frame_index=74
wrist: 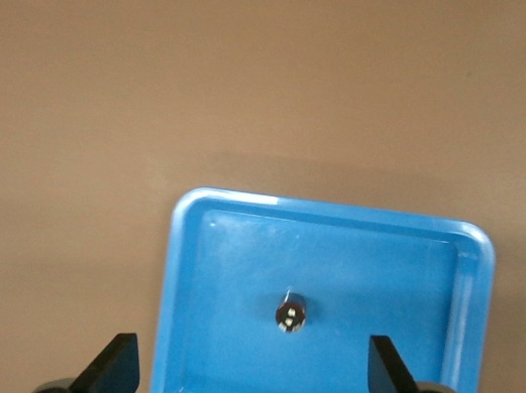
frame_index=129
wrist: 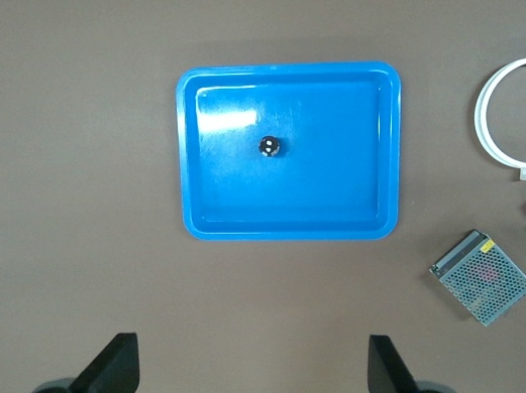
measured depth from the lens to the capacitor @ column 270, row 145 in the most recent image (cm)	57.9
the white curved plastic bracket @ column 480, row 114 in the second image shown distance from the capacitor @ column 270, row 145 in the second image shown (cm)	31.8
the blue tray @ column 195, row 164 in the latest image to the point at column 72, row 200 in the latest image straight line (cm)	22.6
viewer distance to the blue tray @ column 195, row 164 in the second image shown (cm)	63.2
